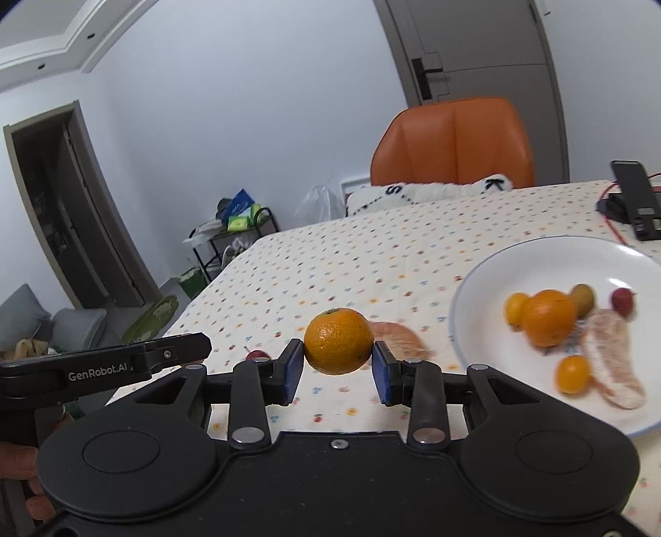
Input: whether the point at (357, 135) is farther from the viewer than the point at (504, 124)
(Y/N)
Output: Y
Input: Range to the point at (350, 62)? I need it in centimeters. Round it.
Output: In this image, the depth of the point at (350, 62) is roughly 139 cm.
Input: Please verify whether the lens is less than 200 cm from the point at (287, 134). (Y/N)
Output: Y
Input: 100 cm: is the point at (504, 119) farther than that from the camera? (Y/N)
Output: N
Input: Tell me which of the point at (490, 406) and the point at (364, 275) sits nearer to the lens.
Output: For the point at (490, 406) versus the point at (364, 275), closer to the camera is the point at (490, 406).
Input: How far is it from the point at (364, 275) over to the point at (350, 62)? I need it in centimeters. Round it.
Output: The straight-line distance between the point at (364, 275) and the point at (350, 62) is 153 cm.
